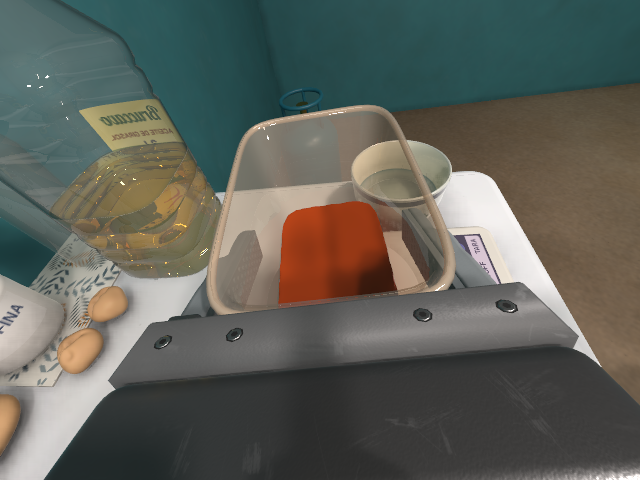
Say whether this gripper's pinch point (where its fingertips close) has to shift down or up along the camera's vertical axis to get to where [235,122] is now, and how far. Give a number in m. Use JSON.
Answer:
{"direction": "up", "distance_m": 0.544}

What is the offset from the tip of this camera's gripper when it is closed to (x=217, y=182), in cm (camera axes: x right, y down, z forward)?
(-40.7, -22.1, 87.0)

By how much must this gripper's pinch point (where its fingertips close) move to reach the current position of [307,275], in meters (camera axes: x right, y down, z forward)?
(-0.014, 0.028, 0.017)

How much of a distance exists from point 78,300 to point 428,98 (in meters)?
2.394

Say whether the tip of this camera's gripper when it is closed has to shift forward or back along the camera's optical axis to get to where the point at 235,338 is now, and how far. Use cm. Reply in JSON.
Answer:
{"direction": "back", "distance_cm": 9.3}

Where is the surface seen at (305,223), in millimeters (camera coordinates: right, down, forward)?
(-12, -13, 211)

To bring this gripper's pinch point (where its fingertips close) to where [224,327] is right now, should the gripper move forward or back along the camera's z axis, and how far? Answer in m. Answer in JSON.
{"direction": "back", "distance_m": 0.089}

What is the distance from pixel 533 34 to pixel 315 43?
143.1cm

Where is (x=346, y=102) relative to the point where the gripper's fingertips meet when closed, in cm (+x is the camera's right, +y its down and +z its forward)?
(20.6, -109.5, 194.7)

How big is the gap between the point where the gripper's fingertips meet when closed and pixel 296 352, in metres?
0.105

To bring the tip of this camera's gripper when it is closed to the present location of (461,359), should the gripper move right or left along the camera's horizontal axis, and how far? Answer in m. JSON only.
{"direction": "right", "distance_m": 0.024}

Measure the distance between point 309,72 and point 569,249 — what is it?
1915mm

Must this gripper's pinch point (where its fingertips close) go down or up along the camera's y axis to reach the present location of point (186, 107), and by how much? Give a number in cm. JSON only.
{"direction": "up", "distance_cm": 42.9}

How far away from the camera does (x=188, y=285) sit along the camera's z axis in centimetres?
31.8

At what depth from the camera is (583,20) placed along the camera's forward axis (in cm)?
166.4

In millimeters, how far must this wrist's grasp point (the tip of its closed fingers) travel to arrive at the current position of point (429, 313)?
101

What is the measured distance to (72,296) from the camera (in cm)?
32.9

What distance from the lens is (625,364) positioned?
90.4cm

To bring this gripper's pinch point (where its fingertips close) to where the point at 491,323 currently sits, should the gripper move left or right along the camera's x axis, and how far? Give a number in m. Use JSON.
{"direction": "right", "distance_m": 0.035}

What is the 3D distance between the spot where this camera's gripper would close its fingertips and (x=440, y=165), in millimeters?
216
